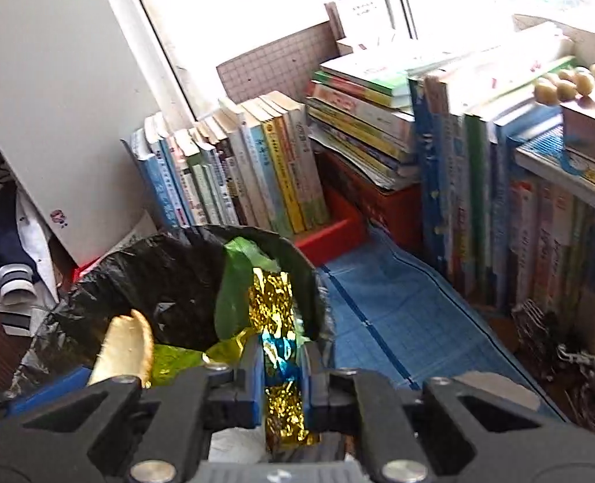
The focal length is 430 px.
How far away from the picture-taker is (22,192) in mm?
784

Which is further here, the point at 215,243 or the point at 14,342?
the point at 14,342

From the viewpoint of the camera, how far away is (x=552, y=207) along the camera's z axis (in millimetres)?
345

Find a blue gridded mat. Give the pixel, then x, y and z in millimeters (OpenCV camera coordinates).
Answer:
(401, 303), at (136, 81, 552)

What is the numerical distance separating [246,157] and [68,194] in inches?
14.54

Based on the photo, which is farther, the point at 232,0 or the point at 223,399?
the point at 232,0

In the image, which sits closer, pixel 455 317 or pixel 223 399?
pixel 223 399

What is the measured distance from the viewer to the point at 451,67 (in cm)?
37.8

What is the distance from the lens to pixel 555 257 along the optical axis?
36.1 centimetres

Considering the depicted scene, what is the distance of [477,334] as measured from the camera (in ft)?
1.565

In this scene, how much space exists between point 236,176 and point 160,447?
0.624 metres

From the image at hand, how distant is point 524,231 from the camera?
0.387 m

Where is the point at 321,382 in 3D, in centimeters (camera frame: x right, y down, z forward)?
(0.6, 3.2, 9.4)

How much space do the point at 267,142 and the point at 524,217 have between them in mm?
405

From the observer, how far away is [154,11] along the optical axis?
26.54 inches

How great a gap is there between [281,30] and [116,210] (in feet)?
1.553

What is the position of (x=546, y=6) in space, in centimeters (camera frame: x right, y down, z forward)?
(35.2, -33.0, 46.6)

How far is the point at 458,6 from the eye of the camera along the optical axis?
0.632m
